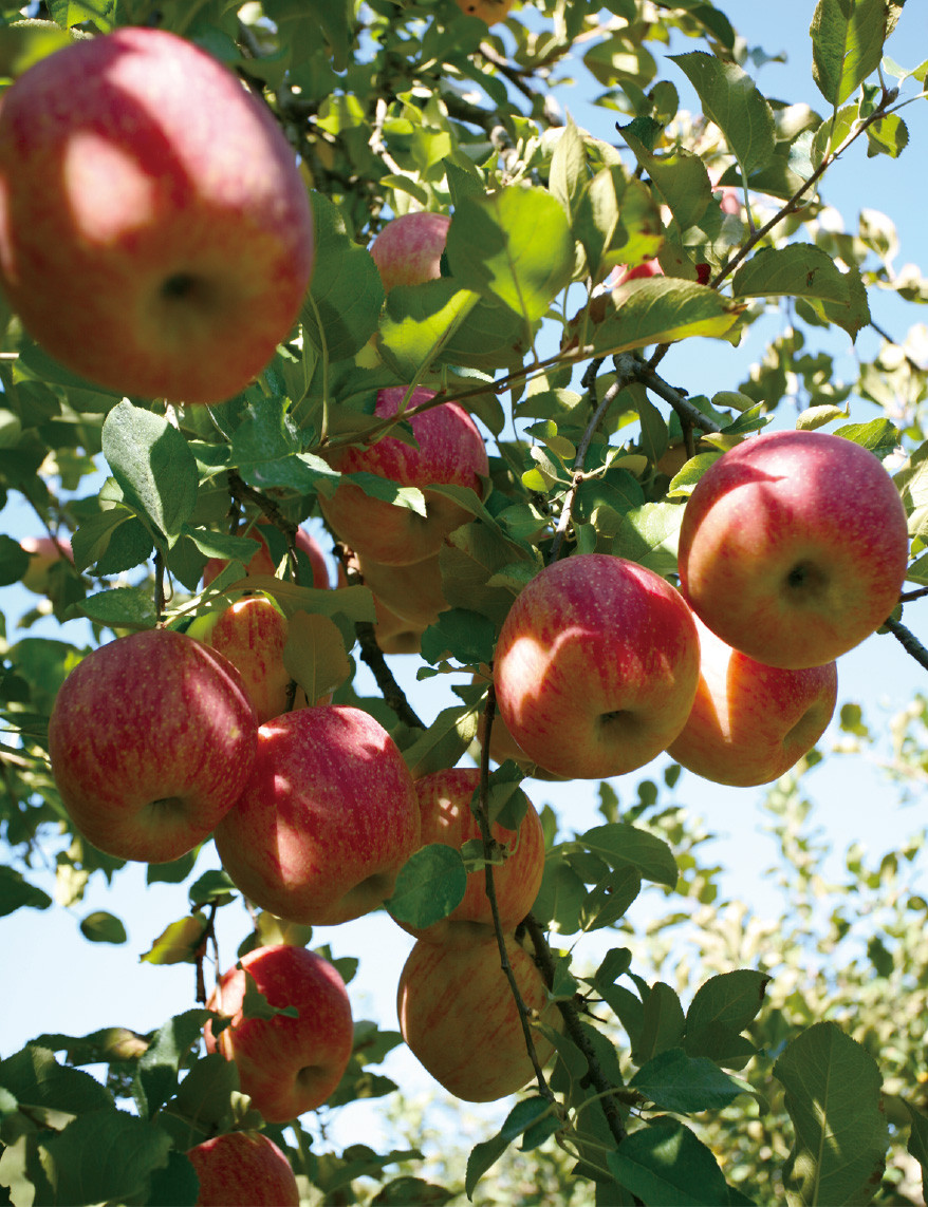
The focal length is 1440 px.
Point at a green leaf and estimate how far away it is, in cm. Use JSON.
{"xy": [339, 287], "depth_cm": 54.7}
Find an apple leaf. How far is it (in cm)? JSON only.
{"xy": [151, 467], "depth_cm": 56.2}
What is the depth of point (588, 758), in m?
0.570
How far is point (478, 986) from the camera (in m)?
0.702
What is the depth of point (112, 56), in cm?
38.2
